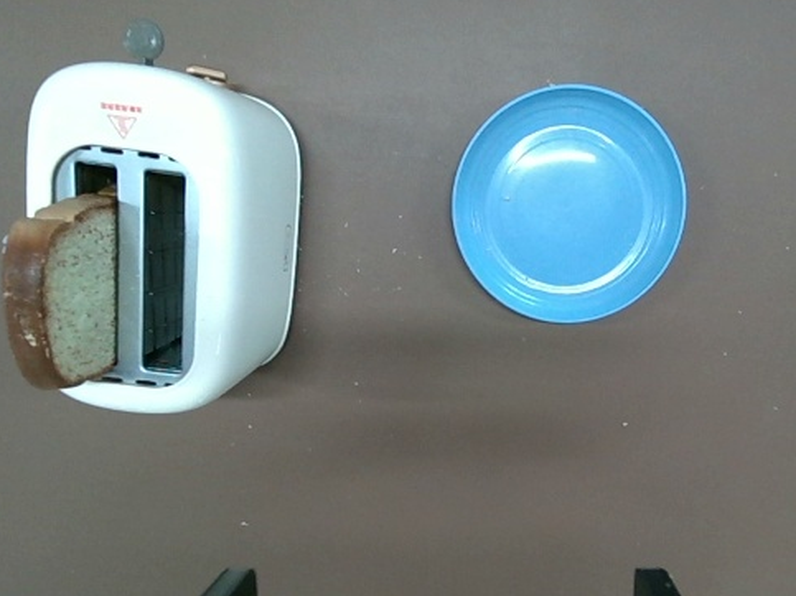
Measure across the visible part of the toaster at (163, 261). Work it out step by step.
Real span ≈ 21.6 cm
Edges: (163, 69), (163, 412)
Apparent span = 412 − 69 = 343 px
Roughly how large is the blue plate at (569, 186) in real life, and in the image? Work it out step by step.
Real span ≈ 19.6 cm
Edges: (568, 86), (568, 321)
Apparent span = 321 − 86 = 235 px
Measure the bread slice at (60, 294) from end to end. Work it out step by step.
Real span ≈ 10.4 cm
Edges: (60, 203), (60, 387)
Apparent span = 387 − 203 = 184 px
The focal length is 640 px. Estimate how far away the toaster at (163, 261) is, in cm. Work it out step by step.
Distance = focal length × real span ÷ apparent span = 640 × 21.6 ÷ 343 = 40.3 cm
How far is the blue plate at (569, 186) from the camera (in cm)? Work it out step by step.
Distance = focal length × real span ÷ apparent span = 640 × 19.6 ÷ 235 = 53.4 cm
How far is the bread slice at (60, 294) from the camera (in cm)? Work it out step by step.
Distance = focal length × real span ÷ apparent span = 640 × 10.4 ÷ 184 = 36.2 cm
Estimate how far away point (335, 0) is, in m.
0.52
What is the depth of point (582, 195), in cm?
55.4
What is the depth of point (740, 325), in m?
0.59
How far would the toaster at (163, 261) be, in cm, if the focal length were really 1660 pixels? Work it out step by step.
Distance = focal length × real span ÷ apparent span = 1660 × 21.6 ÷ 343 = 104.5 cm
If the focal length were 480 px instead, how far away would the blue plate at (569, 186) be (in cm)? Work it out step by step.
Distance = focal length × real span ÷ apparent span = 480 × 19.6 ÷ 235 = 40.0 cm
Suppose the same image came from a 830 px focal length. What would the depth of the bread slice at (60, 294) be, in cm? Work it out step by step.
Distance = focal length × real span ÷ apparent span = 830 × 10.4 ÷ 184 = 46.9 cm
